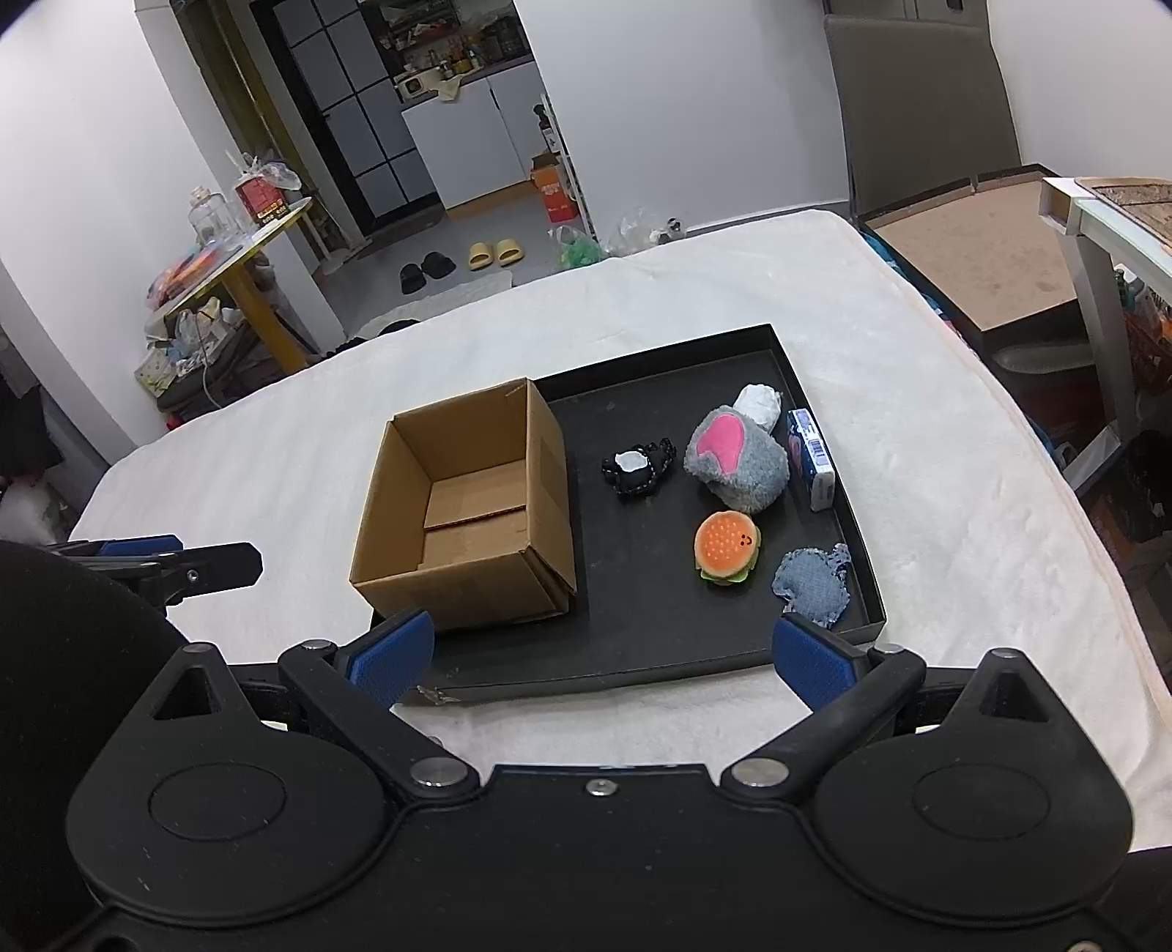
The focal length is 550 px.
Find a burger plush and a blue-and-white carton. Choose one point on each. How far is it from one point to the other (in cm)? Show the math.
Burger plush: pixel (724, 548), depth ≈ 39.8 cm
Blue-and-white carton: pixel (809, 457), depth ≈ 40.4 cm
Gap across the image ≈ 9.8 cm
Depth gap = 40.4 − 39.8 = 0.6 cm
Straight-line distance = √(gap across the image² + depth gap²) = √(9.8² + 0.6²) = 9.8 cm
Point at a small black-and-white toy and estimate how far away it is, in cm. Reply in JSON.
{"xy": [635, 466], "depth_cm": 48.6}
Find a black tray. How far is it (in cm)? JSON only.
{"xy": [659, 659], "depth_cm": 38.6}
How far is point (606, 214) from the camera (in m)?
1.606
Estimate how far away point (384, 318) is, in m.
2.010
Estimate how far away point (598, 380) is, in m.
0.595
